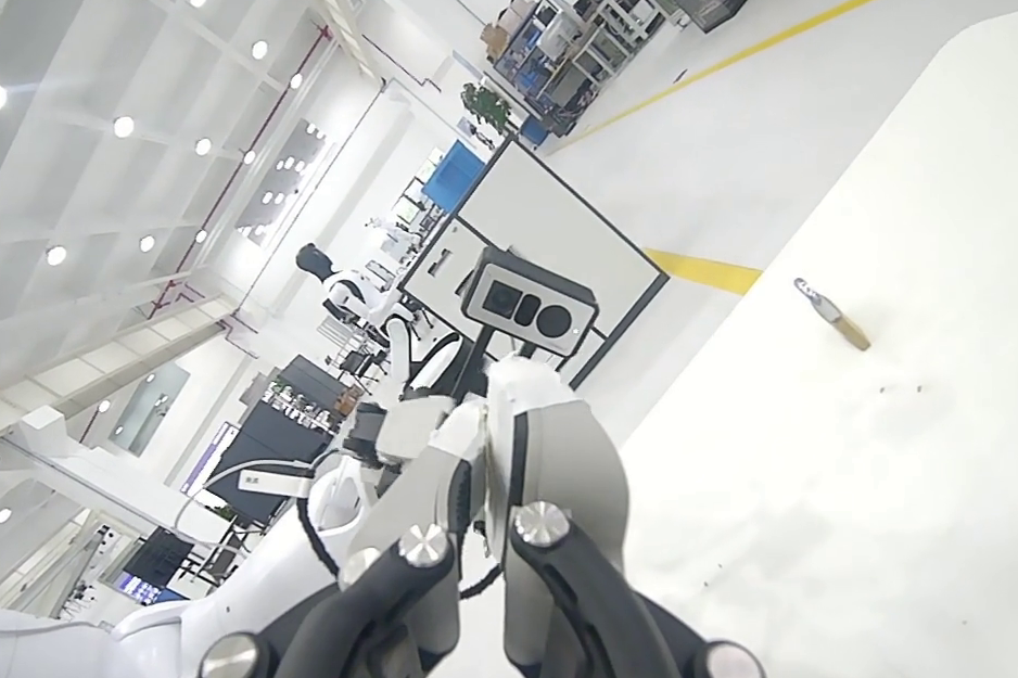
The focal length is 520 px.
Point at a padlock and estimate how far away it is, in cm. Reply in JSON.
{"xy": [832, 318], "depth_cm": 35.6}
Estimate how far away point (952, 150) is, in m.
0.381
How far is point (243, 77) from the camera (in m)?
5.023
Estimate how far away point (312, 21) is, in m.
5.426
